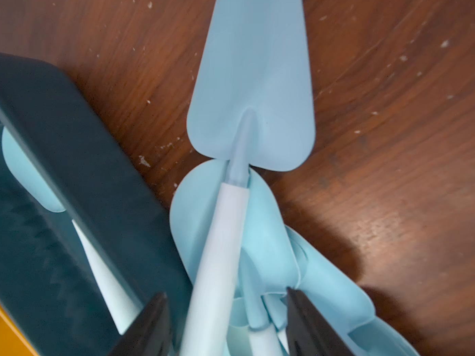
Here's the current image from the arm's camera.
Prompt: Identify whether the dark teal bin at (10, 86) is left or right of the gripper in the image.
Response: Left

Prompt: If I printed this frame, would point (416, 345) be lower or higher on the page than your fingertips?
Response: Lower

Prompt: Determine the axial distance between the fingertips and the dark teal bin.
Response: Approx. 0.075m

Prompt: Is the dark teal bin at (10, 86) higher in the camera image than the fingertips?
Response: Yes

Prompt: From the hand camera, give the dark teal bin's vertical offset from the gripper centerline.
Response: Up by 0.071m

